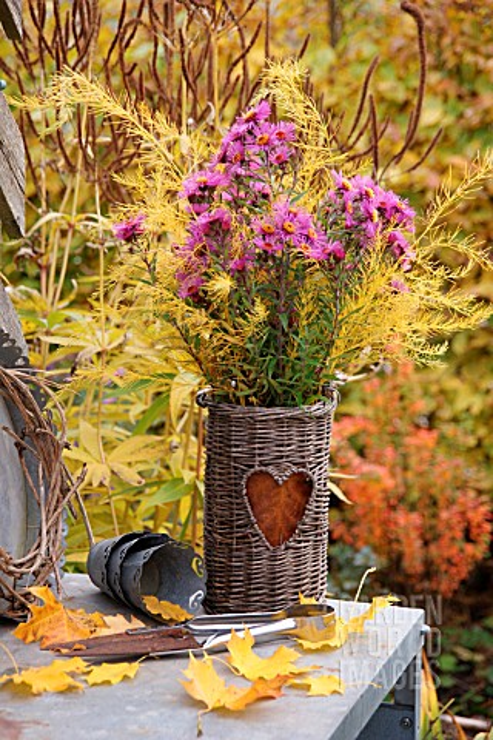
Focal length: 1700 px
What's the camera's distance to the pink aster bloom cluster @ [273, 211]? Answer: Around 2031 mm.
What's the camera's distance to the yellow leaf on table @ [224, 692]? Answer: Around 1829 mm.
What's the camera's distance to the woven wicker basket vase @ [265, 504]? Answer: Around 2087 mm.
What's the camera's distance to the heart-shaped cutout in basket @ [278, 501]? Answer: Around 2089 mm.
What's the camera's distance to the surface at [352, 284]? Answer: Around 2048 mm.
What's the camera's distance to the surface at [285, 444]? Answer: Around 2076 mm.
